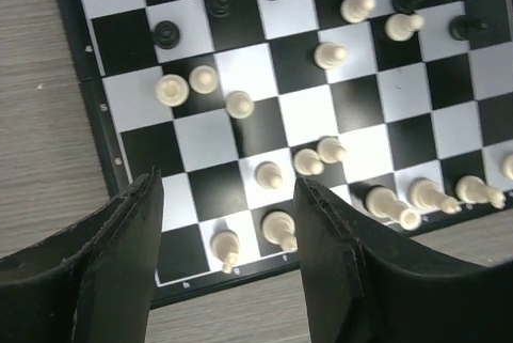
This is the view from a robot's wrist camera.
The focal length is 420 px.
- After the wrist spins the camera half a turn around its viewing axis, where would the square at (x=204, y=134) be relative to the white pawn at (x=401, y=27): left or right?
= right
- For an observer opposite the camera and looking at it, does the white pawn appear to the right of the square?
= no
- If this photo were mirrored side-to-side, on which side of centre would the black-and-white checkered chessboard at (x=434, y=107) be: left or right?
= left
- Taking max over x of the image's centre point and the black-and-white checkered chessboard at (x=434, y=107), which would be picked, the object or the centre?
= the object
